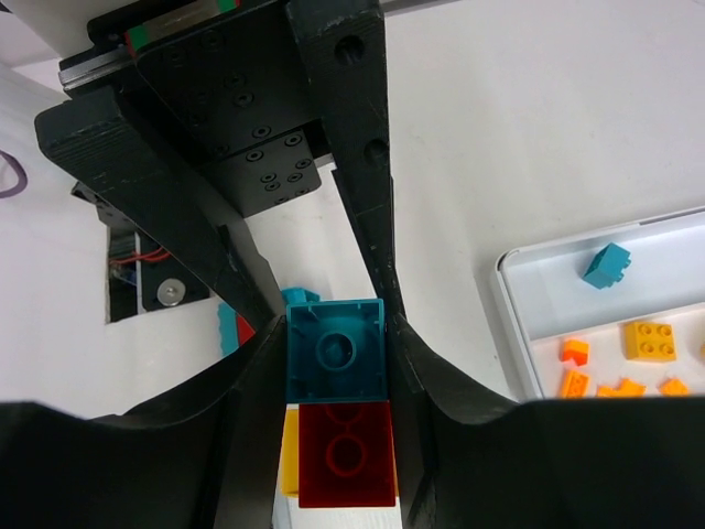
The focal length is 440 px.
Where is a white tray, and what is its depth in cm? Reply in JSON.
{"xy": [546, 303], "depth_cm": 41.3}
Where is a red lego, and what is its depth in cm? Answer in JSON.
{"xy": [346, 452], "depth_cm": 14.8}
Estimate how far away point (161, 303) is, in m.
0.456
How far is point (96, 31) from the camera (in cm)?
10.7
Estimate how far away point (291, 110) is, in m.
0.142
